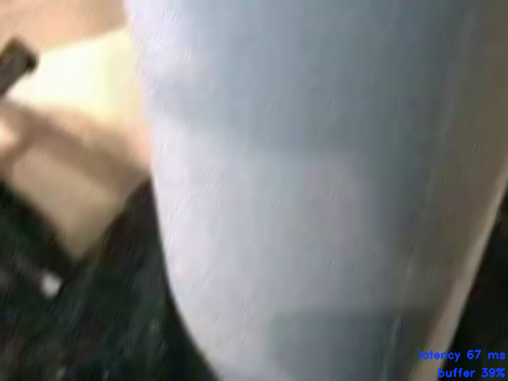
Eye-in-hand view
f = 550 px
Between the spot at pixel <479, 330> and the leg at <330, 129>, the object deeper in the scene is the spot at pixel <479, 330>.
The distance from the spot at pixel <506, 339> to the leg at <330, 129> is 3.9 centimeters.
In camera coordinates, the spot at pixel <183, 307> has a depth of 7.1 centimeters.
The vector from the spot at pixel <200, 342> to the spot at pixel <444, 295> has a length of 3.0 centimeters.
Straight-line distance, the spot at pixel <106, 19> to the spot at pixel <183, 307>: 25.3 centimeters.
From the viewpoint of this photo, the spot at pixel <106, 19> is 29.0 centimeters away.
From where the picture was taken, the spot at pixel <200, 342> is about 7.1 centimeters away.
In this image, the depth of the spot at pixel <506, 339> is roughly 6.8 centimeters.
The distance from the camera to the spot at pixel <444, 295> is 6.4 centimeters.
